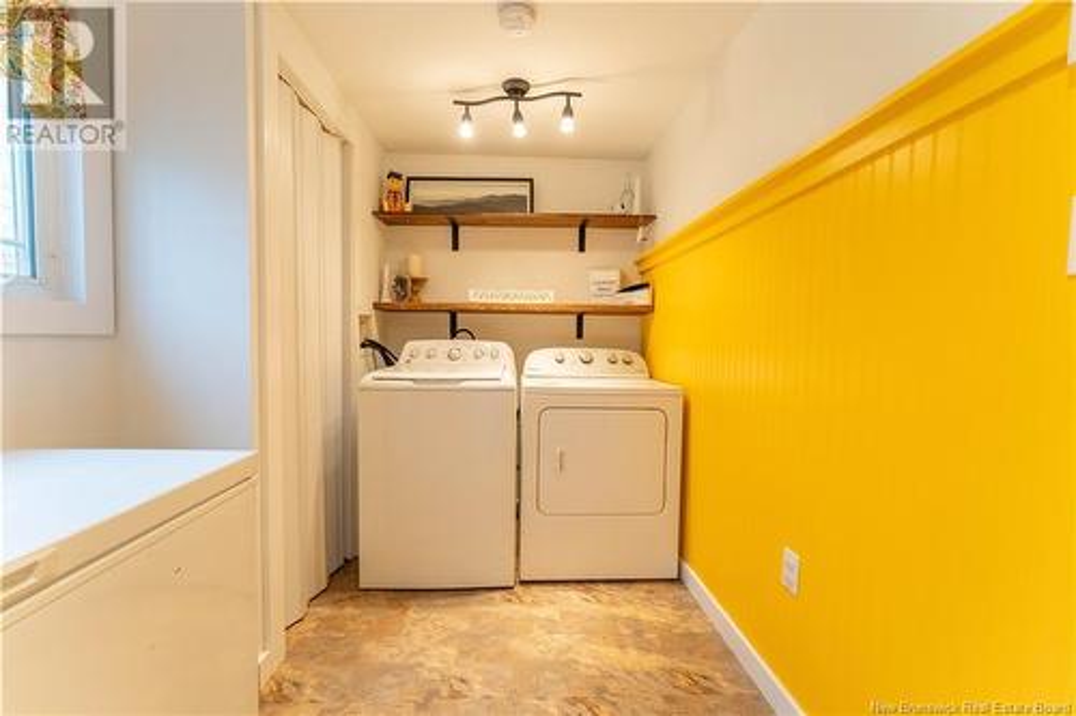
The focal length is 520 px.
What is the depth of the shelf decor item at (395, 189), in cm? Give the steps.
Edges: (393, 170), (393, 212)
True size ~ 23.2 cm
Apparent size = 212 - 170 = 42 px
Depth = focal length * true size / apparent size = 520 * 23.2 / 42 = 287.2 cm
